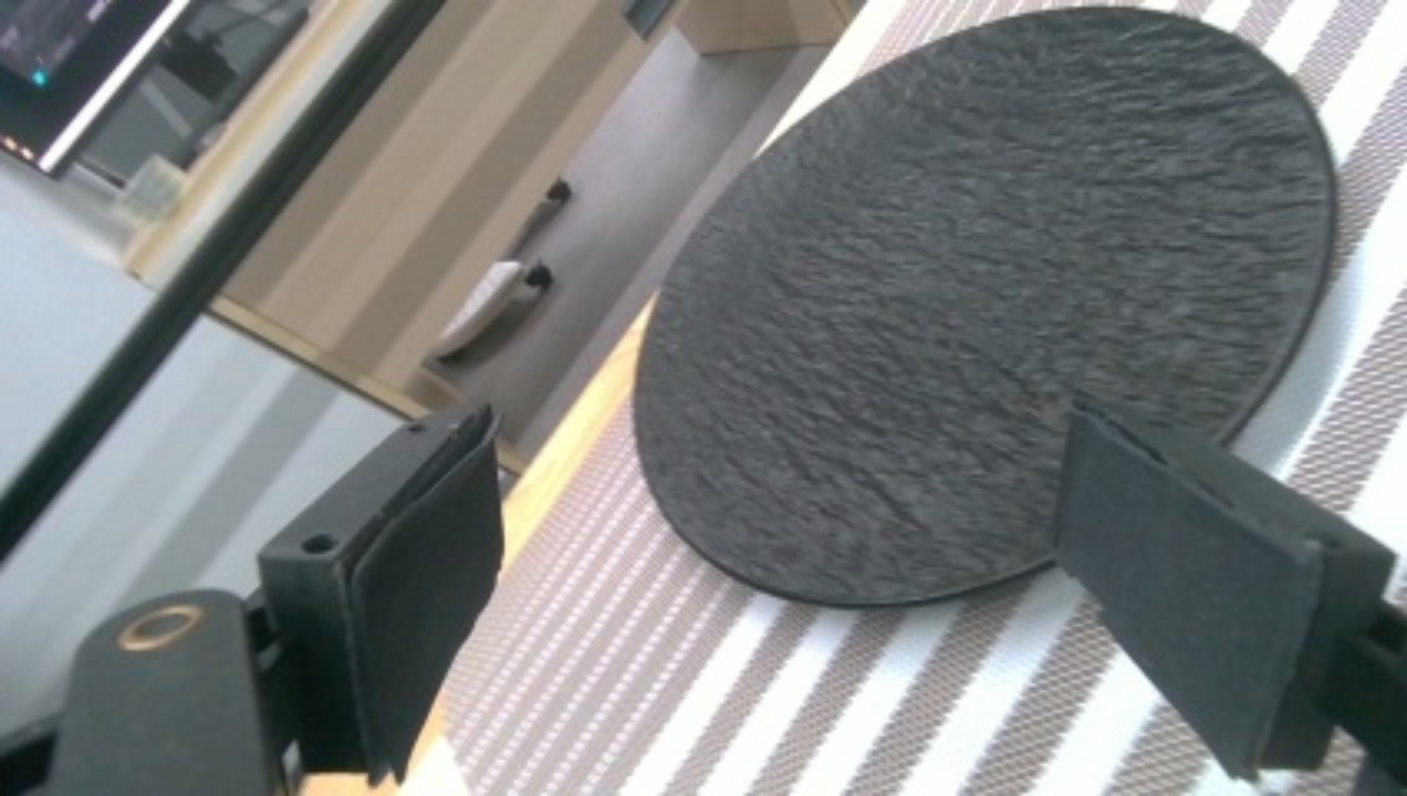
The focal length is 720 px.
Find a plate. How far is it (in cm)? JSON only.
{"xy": [997, 283], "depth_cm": 21.2}
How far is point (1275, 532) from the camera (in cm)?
6.2
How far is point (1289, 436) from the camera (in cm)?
15.5
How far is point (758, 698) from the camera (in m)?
0.203
